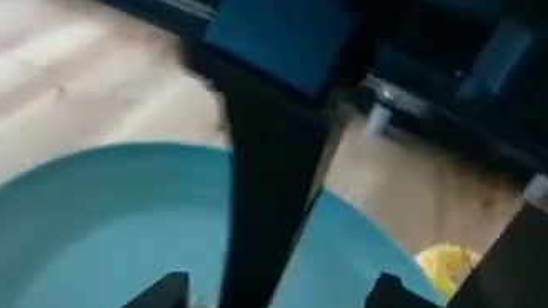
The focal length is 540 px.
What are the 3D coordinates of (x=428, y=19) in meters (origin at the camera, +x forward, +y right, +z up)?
(0.097, 0.026, 0.023)

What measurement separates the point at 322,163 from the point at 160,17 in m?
0.346

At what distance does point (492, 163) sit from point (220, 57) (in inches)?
12.48

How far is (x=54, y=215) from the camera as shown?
0.685 ft

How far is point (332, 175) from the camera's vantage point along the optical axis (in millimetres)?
309

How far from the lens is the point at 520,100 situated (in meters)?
0.083

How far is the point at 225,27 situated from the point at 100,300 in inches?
5.31

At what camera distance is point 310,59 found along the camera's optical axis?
0.090 metres

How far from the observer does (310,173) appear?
102 millimetres

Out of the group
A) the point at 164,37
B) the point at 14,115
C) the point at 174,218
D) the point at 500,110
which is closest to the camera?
the point at 500,110

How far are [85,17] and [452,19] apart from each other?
13.63 inches

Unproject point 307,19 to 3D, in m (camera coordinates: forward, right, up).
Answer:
(0.092, 0.005, 0.022)

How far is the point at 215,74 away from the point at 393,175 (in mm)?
250

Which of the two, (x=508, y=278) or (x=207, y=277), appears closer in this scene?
(x=508, y=278)

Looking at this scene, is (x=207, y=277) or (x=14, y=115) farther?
(x=14, y=115)

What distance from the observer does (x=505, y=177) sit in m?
0.367

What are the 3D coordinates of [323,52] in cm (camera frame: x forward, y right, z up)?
(9.0, 0.8, 1.6)

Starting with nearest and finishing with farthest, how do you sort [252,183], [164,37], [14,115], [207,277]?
[252,183] < [207,277] < [14,115] < [164,37]

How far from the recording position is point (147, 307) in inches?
3.31

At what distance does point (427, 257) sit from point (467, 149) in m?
0.152

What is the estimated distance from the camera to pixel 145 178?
0.800ft

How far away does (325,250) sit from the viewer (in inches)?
9.77

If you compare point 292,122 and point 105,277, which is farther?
point 105,277
